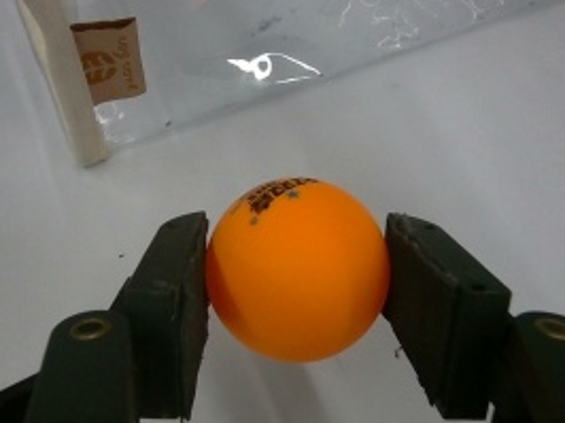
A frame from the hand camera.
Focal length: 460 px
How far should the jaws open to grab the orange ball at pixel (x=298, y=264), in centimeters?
~3.2 cm
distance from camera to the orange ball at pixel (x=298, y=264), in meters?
~0.072 m
